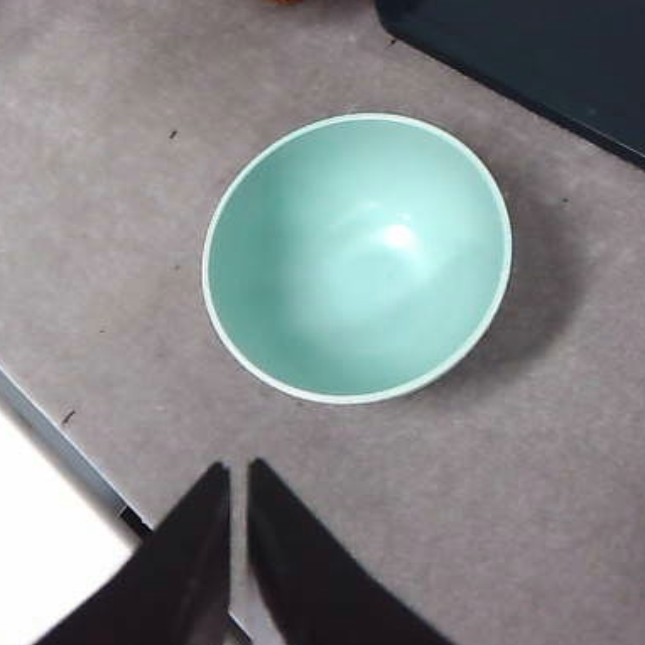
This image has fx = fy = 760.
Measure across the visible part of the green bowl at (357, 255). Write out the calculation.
Physical size ≈ 11.7 cm
Edge pixels: (203, 258), (510, 258)
Size in the image = 510 - 203 = 307 px
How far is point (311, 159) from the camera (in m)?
0.324
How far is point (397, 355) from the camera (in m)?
0.317
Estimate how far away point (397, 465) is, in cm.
31.6
